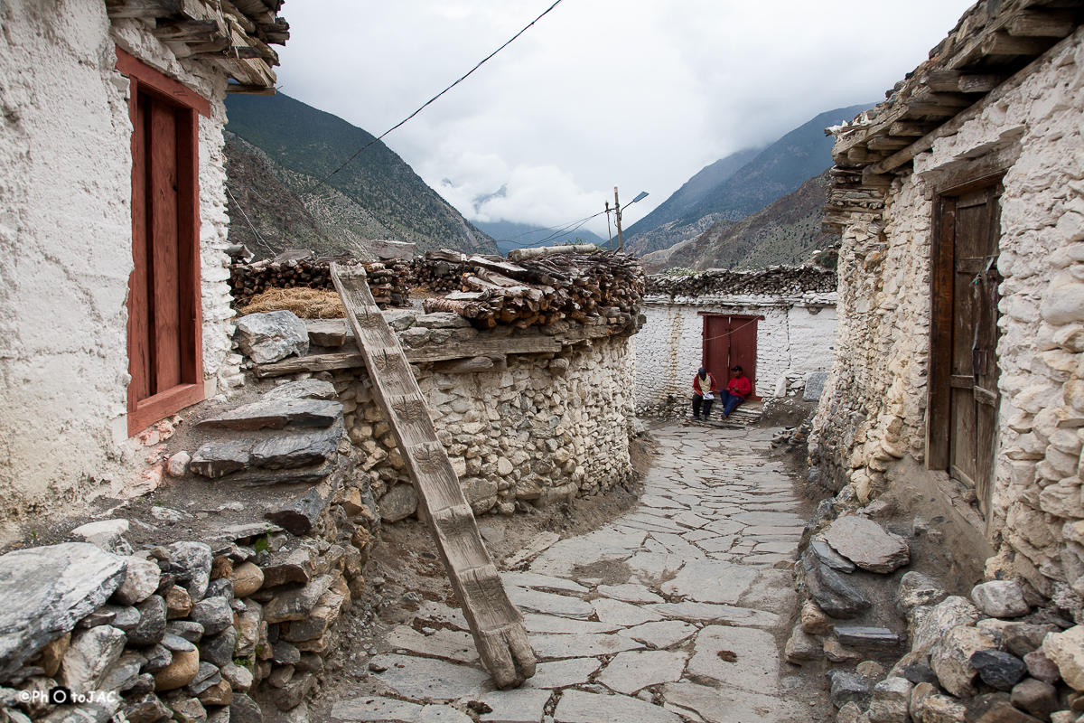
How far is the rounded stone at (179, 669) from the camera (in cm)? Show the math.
Opposite edges: (153, 673), (197, 673)
Actual span: about 14.7 cm
Span in pixels = 197 - 153 = 44 px
Focal length: about 610 px
Depth = focal length * actual span / span in pixels = 610 * 14.7 / 44 = 203.8 cm
